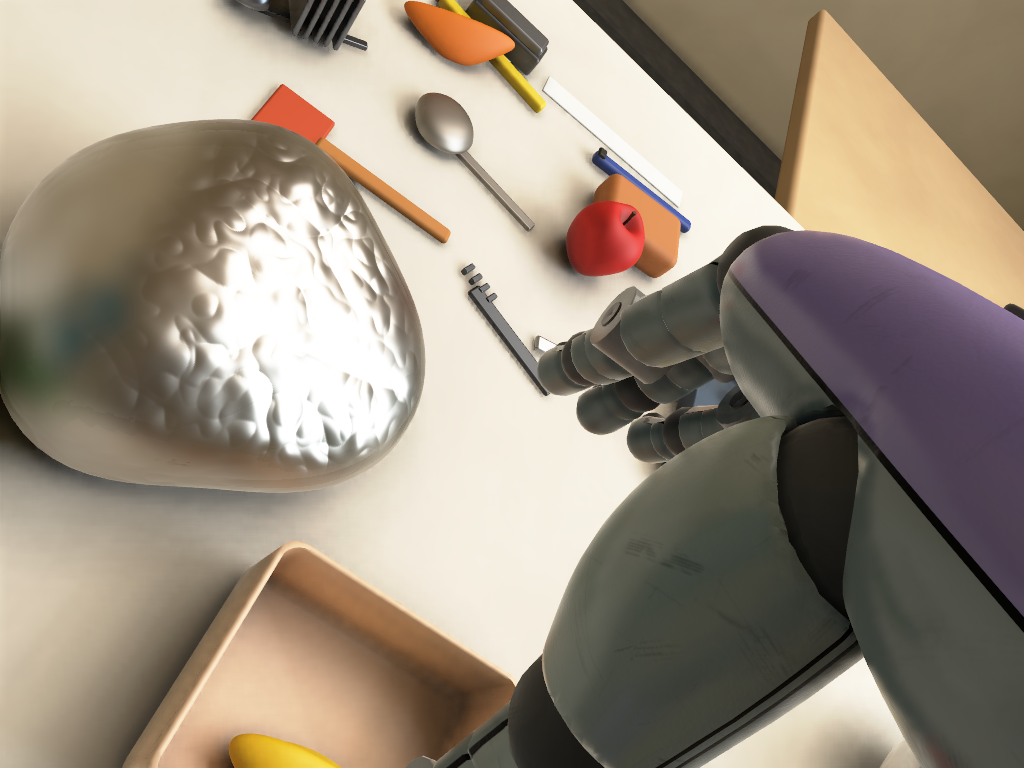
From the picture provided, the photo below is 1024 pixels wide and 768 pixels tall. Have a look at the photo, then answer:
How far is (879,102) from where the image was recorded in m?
1.405

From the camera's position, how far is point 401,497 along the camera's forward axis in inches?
16.07

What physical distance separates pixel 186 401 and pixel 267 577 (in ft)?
0.247

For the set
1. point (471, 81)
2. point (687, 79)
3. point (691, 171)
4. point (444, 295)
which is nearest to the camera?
point (444, 295)

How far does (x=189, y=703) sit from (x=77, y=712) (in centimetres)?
5.7

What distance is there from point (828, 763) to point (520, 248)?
1.339ft

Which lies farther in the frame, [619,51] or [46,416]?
[619,51]

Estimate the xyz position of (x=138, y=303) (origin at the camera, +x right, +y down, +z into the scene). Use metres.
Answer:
(-0.139, -0.030, 0.285)

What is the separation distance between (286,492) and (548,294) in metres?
0.259

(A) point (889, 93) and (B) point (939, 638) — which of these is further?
(A) point (889, 93)

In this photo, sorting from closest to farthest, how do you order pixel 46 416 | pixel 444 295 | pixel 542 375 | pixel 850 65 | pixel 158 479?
pixel 542 375 → pixel 46 416 → pixel 158 479 → pixel 444 295 → pixel 850 65

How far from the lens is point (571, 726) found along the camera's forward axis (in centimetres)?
9.3

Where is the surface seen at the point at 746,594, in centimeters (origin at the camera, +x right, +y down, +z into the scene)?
(2.4, 2.1, 7.8)

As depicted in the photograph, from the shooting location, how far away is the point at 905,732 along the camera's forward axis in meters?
0.065

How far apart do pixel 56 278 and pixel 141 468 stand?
0.079 metres

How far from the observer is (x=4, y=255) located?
0.300 metres

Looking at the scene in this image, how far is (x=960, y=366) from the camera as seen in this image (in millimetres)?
74

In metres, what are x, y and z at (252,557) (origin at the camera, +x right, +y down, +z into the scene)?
(-0.119, 0.079, 0.351)

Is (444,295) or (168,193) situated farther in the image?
(444,295)

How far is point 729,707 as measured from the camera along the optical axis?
0.273 feet

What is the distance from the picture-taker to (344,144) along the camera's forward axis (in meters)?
0.487

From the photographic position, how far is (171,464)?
305 millimetres
